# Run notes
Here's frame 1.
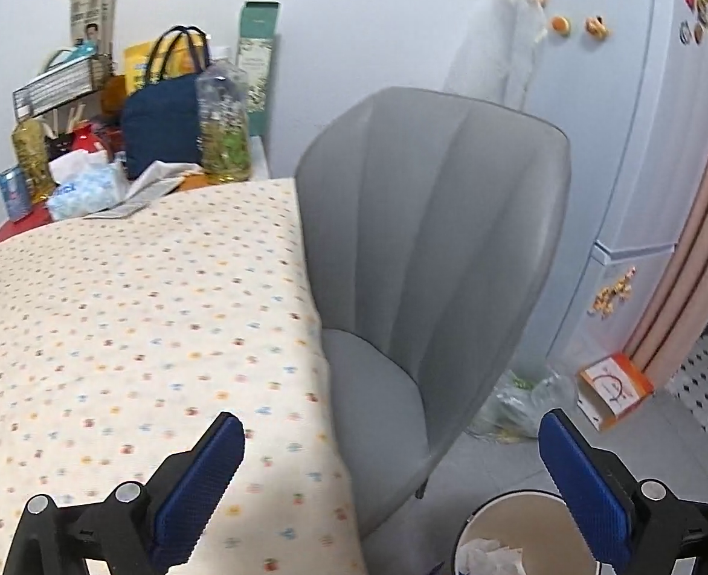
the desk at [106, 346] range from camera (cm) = 28
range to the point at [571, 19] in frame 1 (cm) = 64
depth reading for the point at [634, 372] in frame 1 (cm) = 103
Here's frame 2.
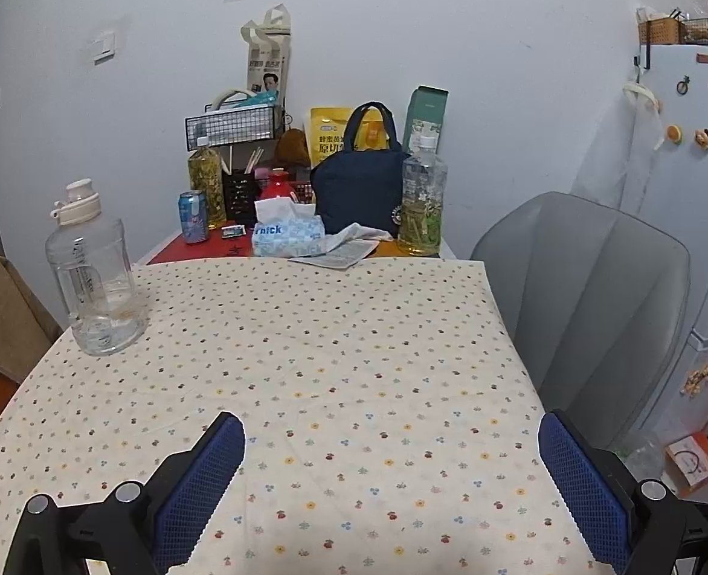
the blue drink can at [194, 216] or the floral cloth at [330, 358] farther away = blue drink can
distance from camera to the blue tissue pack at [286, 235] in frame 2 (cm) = 68
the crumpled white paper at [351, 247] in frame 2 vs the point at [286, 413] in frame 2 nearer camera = point at [286, 413] in frame 2
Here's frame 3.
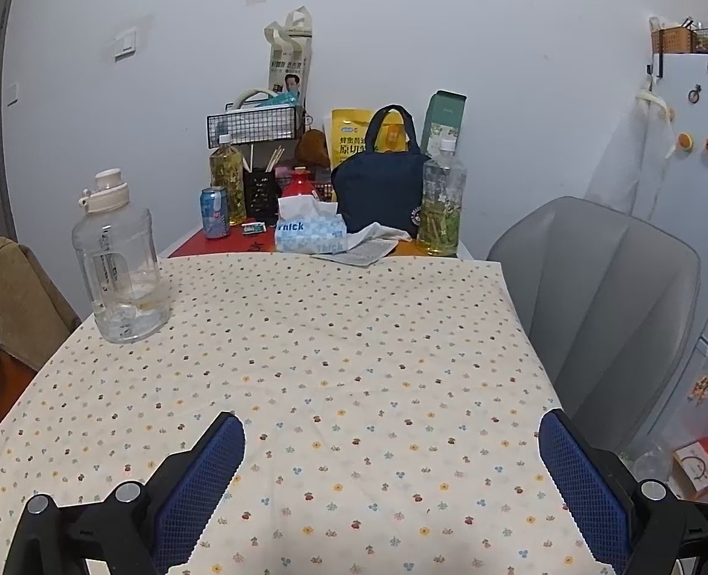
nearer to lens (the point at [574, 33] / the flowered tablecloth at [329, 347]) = flowered tablecloth at [329, 347]
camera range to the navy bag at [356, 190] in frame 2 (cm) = 76
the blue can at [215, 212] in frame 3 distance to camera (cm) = 79
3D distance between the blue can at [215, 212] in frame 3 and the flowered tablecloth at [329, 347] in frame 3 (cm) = 50
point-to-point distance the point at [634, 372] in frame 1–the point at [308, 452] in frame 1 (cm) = 133
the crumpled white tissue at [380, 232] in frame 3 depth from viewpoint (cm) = 78
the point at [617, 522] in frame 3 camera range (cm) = 5
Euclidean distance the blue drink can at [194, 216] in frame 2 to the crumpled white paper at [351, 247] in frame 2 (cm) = 36
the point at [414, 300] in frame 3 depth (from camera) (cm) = 56
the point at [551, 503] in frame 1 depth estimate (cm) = 45
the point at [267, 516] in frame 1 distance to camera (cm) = 18
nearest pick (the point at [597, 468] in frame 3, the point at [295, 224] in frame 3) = point at [597, 468] in frame 3
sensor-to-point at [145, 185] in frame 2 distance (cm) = 106
